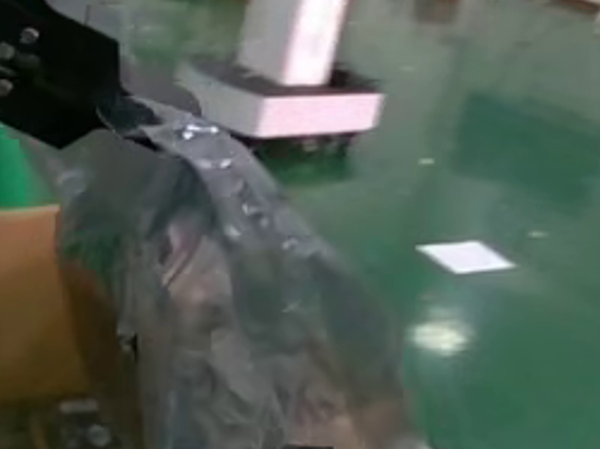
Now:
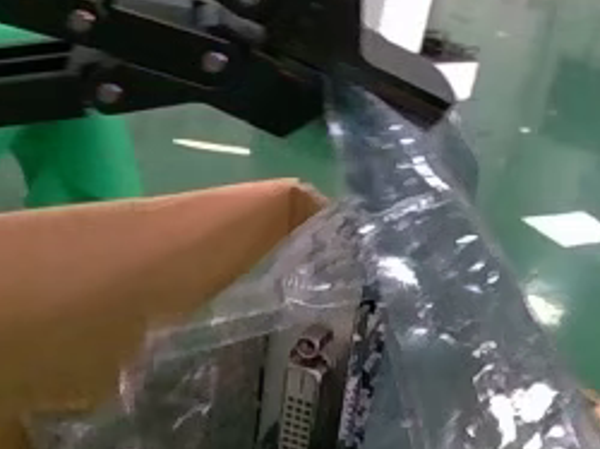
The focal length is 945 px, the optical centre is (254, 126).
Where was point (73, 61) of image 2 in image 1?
out of view
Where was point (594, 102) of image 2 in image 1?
[494, 135]
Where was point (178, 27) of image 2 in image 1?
out of view
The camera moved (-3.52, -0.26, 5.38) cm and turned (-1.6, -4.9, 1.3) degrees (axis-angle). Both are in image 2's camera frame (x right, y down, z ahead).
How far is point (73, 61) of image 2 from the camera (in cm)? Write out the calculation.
In image 1: out of view, so can't triangulate
Depth by eye ≈ 19.2 cm
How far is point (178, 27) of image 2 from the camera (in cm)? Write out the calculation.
In image 1: out of view, so can't triangulate
Depth by eye ≈ 18.4 cm
